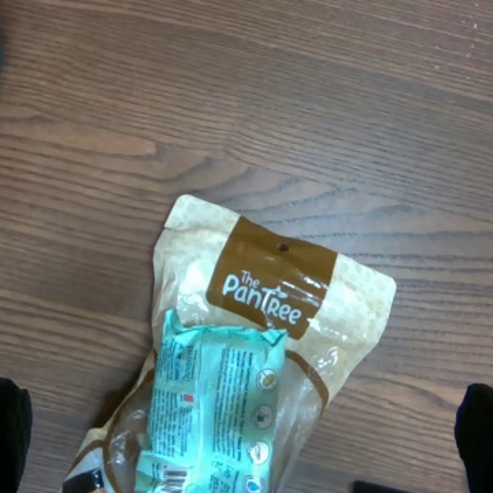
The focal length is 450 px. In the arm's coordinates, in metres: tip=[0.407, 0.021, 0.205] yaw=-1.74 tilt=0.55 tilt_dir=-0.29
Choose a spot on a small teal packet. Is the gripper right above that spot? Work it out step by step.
Small teal packet: pixel (208, 451)
Going straight down, the gripper lands at: (211, 332)
Error right in the picture ≈ 0.000 m
Error up in the picture ≈ -0.067 m
Picture right, in the arm's axes = (cos(yaw), sin(yaw)) = (cos(-1.74), sin(-1.74)) = (-0.168, -0.986)
Picture up, in the arm's axes = (-sin(yaw), cos(yaw)) = (0.986, -0.168)
Move = error right * picture right + error up * picture up = 0.000 * (-0.168, -0.986) + (-0.067) * (0.986, -0.168) = (-0.066, 0.011) m
Goal = tip + move = (0.407, 0.021) + (-0.066, 0.011) = (0.341, 0.032) m
Length of the move = sqrt((-0.066)^2 + 0.011^2) = 0.067 m
Lined up (within 0.02 m)? 0.067 >= 0.02, so no
